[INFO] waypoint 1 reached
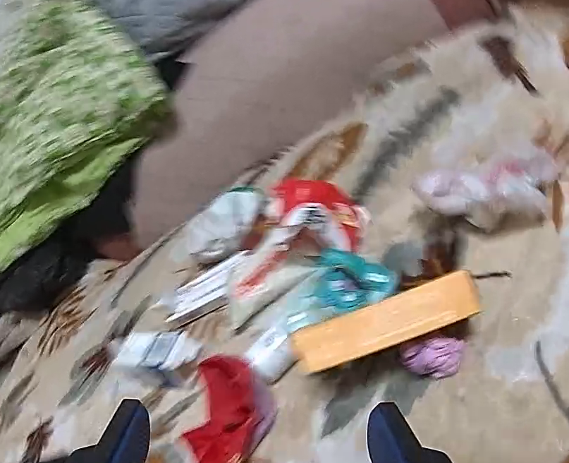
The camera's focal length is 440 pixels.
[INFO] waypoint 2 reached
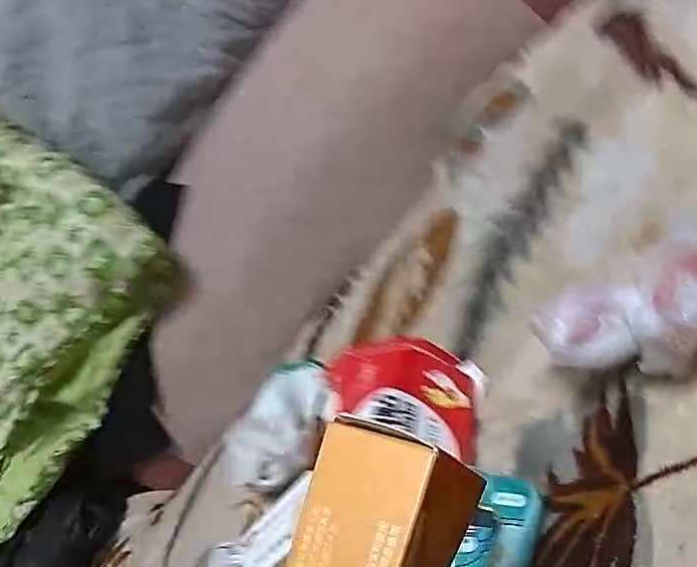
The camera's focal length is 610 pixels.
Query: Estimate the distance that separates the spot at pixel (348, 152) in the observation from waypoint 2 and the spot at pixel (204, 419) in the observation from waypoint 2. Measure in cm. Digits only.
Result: 32.0
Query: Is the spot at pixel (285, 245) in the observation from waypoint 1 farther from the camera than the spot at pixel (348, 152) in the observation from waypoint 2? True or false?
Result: false
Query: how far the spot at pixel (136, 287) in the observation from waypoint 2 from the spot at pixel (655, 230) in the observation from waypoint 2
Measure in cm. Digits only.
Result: 49.0
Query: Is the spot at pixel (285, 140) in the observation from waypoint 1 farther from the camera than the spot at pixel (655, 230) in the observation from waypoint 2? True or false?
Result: true
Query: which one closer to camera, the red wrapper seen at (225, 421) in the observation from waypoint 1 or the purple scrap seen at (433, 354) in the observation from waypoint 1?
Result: purple scrap
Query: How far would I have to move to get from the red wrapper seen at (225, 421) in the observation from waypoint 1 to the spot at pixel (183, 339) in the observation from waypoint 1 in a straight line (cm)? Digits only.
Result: 10.5
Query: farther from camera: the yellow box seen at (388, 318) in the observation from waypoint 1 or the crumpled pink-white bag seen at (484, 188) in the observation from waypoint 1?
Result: crumpled pink-white bag
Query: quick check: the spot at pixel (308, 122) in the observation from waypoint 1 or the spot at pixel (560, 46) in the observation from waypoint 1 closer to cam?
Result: spot at pixel (560, 46) in the observation from waypoint 1
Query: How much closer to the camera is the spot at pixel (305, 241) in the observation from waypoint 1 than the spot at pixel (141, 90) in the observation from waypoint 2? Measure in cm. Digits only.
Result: 28.8
